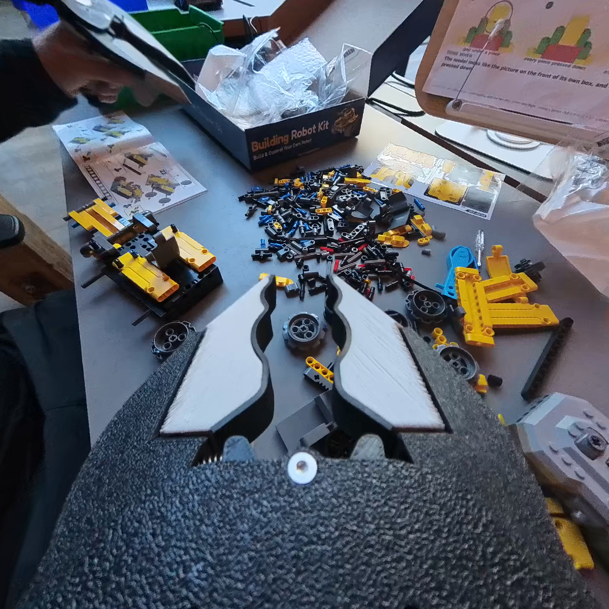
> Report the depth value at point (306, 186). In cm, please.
about 36.9 centimeters
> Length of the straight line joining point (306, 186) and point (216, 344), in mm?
about 338 millimeters
